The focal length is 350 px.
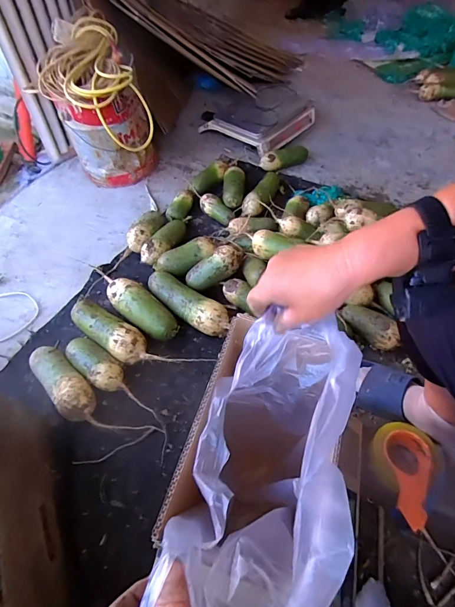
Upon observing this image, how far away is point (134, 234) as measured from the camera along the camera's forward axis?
95.4cm

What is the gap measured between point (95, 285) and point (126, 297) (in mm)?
155

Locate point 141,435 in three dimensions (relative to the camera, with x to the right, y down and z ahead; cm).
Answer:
(-17.7, 27.2, 71.6)

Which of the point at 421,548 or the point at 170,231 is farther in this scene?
the point at 170,231

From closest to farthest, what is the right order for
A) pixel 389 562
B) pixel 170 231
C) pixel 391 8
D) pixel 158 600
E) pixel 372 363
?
1. pixel 158 600
2. pixel 389 562
3. pixel 372 363
4. pixel 170 231
5. pixel 391 8

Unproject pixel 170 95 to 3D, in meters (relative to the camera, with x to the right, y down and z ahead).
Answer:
(-0.215, -0.786, 1.315)

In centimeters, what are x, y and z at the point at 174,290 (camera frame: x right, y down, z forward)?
(-12.7, -3.2, 83.8)

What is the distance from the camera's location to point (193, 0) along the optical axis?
5.499 feet

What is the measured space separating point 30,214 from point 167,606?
1181mm

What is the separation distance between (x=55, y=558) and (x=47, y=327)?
0.499m

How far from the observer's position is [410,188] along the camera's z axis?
1080 mm

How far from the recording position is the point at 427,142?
3.831ft

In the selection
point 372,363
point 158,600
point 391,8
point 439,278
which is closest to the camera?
point 158,600

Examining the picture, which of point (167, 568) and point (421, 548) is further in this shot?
point (421, 548)

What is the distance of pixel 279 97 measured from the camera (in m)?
1.217

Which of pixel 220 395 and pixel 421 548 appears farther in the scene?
pixel 421 548

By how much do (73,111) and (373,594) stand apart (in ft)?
4.076

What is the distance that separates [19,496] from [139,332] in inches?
14.06

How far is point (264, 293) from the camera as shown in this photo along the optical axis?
1.205ft

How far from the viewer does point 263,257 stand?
86.2cm

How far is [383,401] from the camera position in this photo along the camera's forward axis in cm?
67.4

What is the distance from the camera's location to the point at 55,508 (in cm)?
61.8

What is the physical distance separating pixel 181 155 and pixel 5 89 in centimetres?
74.8
